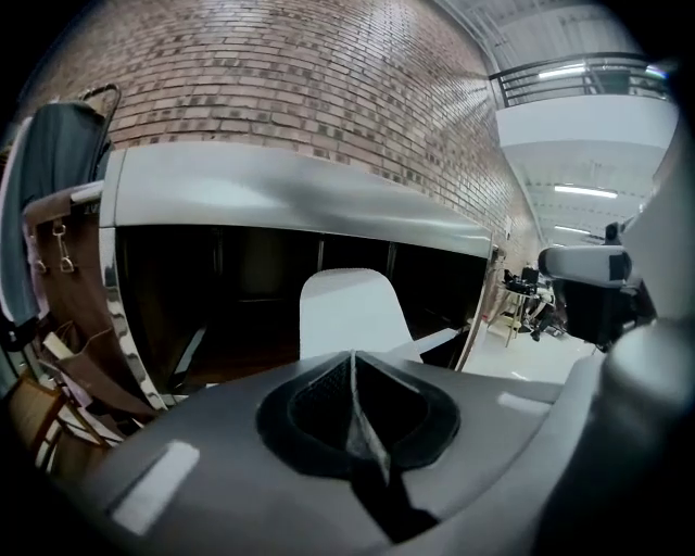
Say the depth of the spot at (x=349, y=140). Depth: 64.1 cm.
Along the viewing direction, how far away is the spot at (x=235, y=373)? 23.9 cm.
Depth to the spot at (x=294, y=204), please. 15.1 cm.
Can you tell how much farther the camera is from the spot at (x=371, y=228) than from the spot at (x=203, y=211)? Estimated 8.3 cm.
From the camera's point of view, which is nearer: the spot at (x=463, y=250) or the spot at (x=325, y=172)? Closer: the spot at (x=325, y=172)
